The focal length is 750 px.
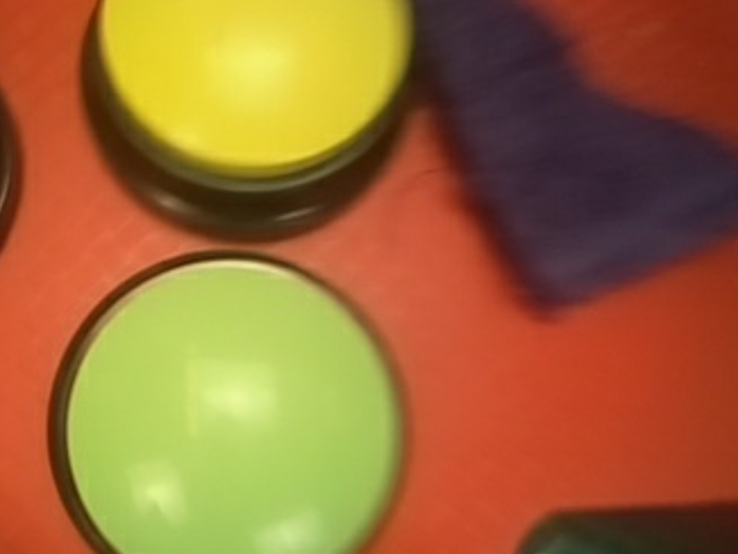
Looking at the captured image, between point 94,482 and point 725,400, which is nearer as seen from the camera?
point 94,482

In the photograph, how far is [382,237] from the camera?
0.678ft

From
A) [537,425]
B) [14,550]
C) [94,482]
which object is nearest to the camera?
[94,482]

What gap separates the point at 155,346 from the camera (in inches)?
6.23

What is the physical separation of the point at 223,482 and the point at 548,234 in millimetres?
101

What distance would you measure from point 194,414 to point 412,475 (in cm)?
6.7

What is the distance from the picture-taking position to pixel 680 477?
0.212 meters

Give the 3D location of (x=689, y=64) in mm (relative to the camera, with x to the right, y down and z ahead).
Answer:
(95, -63, 242)

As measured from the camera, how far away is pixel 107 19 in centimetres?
17.0

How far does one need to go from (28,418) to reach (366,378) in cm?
8.8

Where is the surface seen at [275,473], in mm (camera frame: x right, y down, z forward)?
(-19, 41, 156)

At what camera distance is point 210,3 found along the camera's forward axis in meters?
0.173

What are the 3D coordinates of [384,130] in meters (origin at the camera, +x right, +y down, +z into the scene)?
(0.004, -0.035, 0.187)

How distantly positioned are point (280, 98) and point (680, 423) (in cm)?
13.9

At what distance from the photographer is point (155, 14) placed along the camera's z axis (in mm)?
171

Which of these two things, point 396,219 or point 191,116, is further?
point 396,219

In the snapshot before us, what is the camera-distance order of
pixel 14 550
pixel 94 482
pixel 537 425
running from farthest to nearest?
pixel 537 425 → pixel 14 550 → pixel 94 482

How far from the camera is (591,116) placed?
210mm

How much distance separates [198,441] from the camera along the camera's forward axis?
0.506ft

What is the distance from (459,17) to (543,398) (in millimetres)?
102

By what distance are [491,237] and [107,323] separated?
10.7cm

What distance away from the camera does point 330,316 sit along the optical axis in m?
0.169

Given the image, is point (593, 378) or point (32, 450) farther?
point (593, 378)
